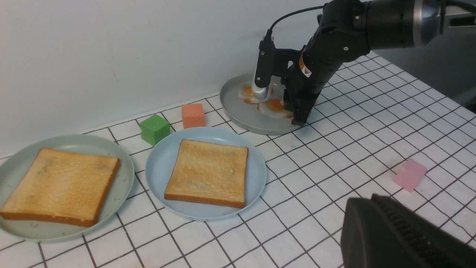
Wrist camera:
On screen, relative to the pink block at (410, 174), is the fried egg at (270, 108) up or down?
up
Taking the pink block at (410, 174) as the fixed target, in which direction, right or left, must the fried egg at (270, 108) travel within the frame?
right
